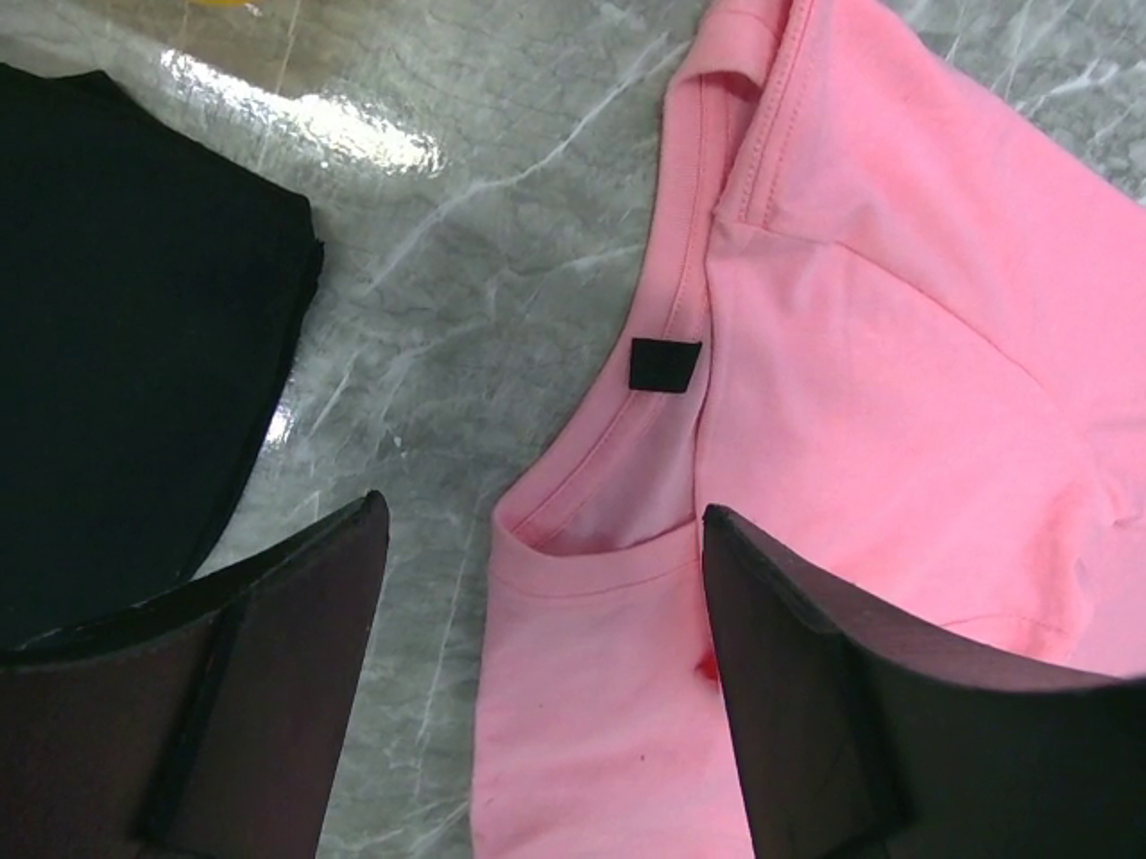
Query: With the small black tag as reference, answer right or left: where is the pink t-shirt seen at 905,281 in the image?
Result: right
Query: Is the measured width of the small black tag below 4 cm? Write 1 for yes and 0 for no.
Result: 1
